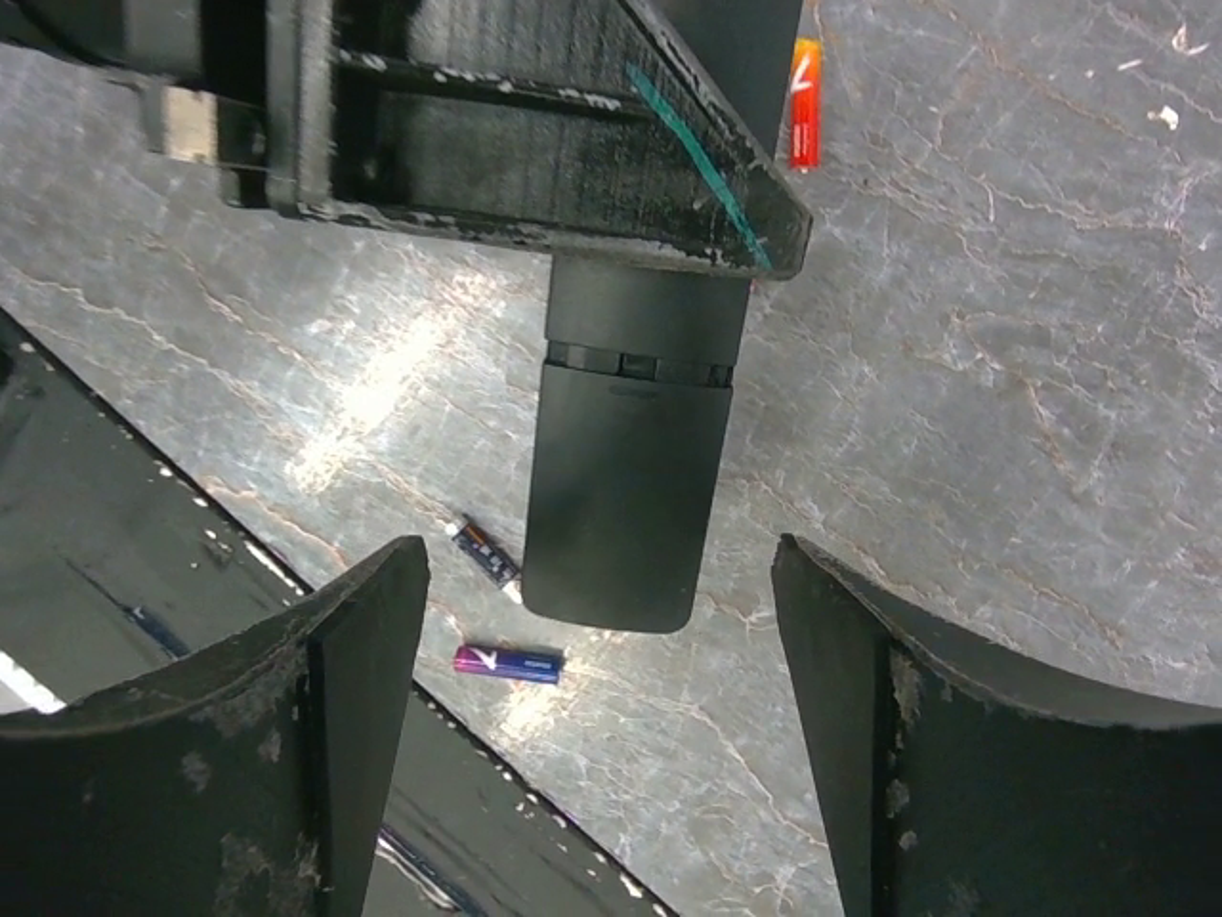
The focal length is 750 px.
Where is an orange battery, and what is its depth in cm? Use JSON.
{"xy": [799, 138], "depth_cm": 26.2}
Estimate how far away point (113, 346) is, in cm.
30.2
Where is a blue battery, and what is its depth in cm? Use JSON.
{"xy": [472, 660], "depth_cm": 30.1}
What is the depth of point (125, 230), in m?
0.294
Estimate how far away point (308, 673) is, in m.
0.090
